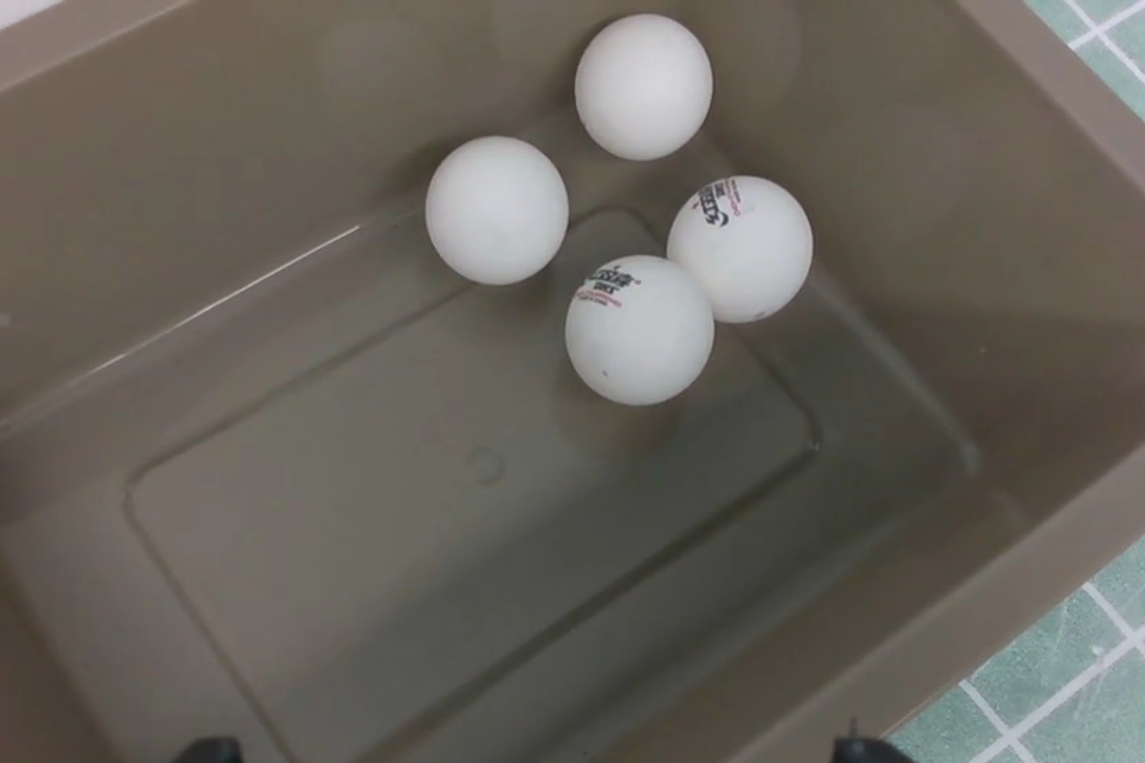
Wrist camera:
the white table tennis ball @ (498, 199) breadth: 3.9 centimetres.
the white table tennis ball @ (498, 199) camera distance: 33.4 centimetres.
